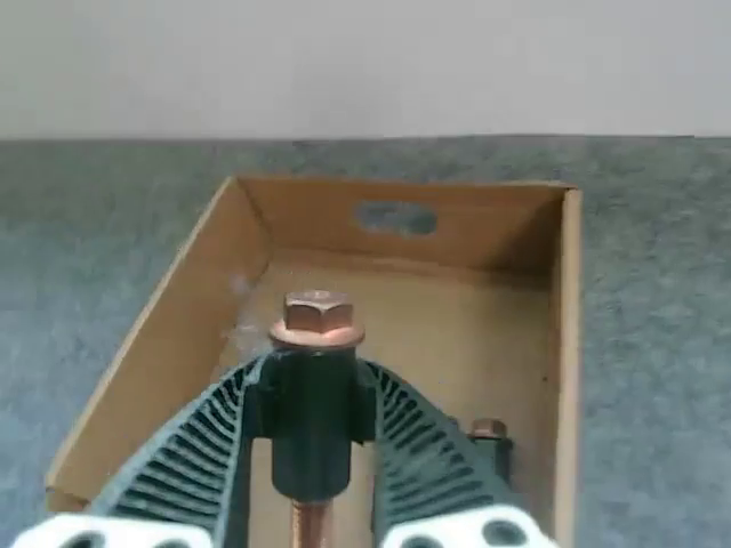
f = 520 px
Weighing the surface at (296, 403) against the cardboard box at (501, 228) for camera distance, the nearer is the surface at (296, 403).
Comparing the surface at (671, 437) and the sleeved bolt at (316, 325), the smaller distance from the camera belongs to the sleeved bolt at (316, 325).
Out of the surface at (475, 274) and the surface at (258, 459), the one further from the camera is the surface at (475, 274).
